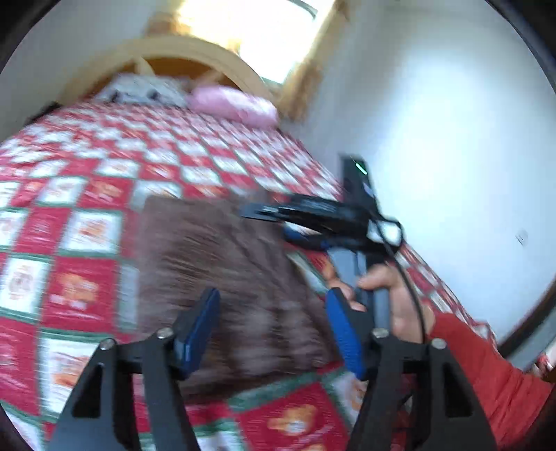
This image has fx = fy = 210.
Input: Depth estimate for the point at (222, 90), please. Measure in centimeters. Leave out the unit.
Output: 111.4
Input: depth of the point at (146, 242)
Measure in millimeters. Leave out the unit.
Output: 222
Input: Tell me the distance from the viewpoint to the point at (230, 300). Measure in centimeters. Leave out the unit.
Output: 22.1
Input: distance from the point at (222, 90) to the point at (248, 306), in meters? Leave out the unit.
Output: 1.385
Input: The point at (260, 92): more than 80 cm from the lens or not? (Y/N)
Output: Y
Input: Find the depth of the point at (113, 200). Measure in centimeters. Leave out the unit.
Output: 27.1
